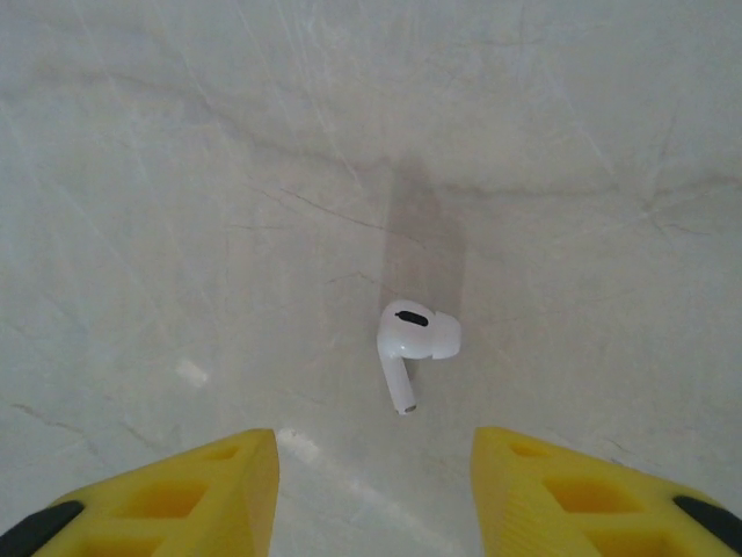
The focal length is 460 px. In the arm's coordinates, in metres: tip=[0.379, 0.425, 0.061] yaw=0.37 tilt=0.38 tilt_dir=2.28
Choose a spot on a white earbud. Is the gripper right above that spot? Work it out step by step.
White earbud: pixel (413, 333)
Going straight down, the gripper lands at: (390, 386)
Offset right in the image ~ 0.007 m
Offset up in the image ~ 0.018 m
Image right, in the arm's axes = (cos(yaw), sin(yaw)) = (cos(0.37), sin(0.37)) = (0.932, 0.362)
Image up, in the arm's axes = (-sin(yaw), cos(yaw)) = (-0.362, 0.932)
Move = offset right * image right + offset up * image up = 0.007 * (0.932, 0.362) + 0.018 * (-0.362, 0.932) = (0.000, 0.019) m
Goal = tip + move = (0.379, 0.425) + (0.000, 0.019) = (0.379, 0.444) m
Length of the move = sqrt(0.000**2 + 0.019**2) = 0.019 m
Lined up (within 0.02 m)? 0.019 < 0.02, so yes
